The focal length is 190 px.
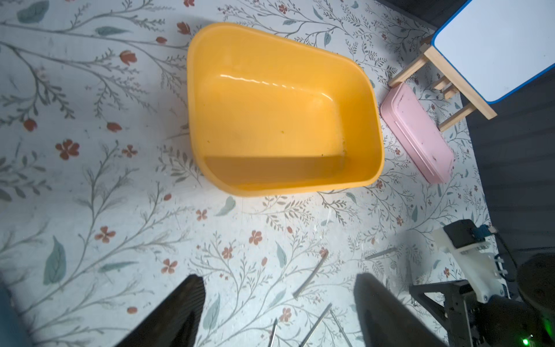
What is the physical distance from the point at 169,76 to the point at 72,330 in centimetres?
23.6

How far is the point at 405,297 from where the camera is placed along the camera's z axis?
0.33m

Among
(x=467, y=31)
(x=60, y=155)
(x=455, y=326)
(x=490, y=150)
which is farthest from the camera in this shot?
(x=490, y=150)

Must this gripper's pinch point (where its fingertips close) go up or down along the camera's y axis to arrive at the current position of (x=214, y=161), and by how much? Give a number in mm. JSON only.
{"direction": "up", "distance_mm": 64}

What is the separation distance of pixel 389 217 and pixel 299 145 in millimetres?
209

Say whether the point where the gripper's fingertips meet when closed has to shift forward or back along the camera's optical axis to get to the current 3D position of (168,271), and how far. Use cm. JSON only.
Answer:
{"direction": "forward", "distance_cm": 9.7}

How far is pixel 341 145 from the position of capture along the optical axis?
0.32 metres

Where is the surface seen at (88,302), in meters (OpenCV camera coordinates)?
(-0.161, 0.102, 0.165)

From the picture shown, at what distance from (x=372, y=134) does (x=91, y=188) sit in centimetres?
32.4

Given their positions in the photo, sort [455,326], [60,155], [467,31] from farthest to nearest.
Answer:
[467,31]
[455,326]
[60,155]

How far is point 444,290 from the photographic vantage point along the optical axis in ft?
0.86

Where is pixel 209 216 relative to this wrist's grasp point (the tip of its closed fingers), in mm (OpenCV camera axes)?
(-75, -6, 122)

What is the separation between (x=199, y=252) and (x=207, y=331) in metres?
0.07

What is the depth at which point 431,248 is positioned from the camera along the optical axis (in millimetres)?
380

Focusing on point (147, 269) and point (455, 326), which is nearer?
point (147, 269)

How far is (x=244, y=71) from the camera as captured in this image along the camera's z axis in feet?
0.82

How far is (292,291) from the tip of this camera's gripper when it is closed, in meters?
0.17

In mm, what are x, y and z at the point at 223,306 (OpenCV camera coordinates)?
(-57, 134, 208)

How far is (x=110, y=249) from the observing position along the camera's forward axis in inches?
6.94

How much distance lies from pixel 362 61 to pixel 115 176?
0.43 m

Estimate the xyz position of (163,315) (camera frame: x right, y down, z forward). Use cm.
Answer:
(-4.0, 4.6, 6.8)

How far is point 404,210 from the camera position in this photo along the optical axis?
36.3cm

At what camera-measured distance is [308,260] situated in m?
0.26

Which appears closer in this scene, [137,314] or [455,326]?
[137,314]

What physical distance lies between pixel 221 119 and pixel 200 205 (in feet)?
0.32

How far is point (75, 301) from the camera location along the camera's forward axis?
0.16 meters

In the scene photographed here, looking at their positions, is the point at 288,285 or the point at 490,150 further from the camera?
the point at 490,150
